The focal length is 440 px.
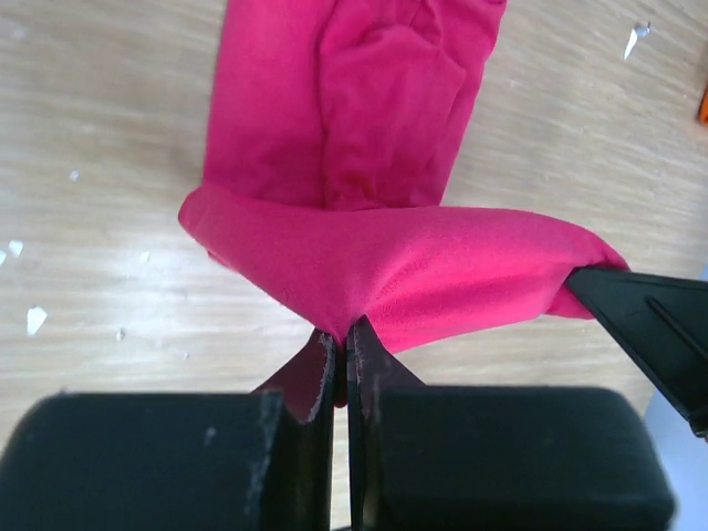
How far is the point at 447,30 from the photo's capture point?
30.7 centimetres

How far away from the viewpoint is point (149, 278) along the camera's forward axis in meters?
0.277

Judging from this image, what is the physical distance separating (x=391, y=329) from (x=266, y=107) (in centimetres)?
17.2

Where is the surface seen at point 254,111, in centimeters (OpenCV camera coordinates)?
(-6.2, -9.8, 27.0)

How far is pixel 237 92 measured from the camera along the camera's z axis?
0.864 ft

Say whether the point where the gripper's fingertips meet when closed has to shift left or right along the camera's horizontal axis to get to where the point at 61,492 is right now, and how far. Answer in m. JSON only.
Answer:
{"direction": "left", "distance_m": 0.016}

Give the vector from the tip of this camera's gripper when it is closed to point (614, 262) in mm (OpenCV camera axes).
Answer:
(137, -21, 73)

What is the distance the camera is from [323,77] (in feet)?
0.911

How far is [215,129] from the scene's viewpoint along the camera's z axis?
0.874 ft

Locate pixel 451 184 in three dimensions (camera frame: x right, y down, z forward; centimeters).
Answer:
(8.0, -7.0, 36.1)

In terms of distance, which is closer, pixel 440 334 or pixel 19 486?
pixel 19 486

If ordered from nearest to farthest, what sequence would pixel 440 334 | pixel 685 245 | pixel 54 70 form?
1. pixel 440 334
2. pixel 54 70
3. pixel 685 245

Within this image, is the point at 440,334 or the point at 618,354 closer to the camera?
the point at 440,334

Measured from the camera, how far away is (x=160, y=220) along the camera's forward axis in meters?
0.270

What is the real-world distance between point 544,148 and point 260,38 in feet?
0.885

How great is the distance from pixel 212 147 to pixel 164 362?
149 millimetres

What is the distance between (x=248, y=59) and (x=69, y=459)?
0.272 m

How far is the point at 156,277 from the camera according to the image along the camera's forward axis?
27.9 cm

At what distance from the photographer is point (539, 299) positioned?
224 mm

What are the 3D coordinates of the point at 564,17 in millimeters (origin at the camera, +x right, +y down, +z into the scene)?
(177, -211, 362)

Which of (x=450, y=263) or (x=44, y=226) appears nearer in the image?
(x=450, y=263)

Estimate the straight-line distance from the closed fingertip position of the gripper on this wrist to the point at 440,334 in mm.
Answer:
67

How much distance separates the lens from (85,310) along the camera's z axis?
0.266m

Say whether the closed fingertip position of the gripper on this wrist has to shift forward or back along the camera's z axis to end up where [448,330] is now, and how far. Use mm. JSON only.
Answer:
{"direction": "forward", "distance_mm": 50}

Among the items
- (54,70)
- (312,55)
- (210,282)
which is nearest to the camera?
(54,70)

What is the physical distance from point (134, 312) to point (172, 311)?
2.3cm

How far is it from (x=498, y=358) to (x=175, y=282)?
330mm
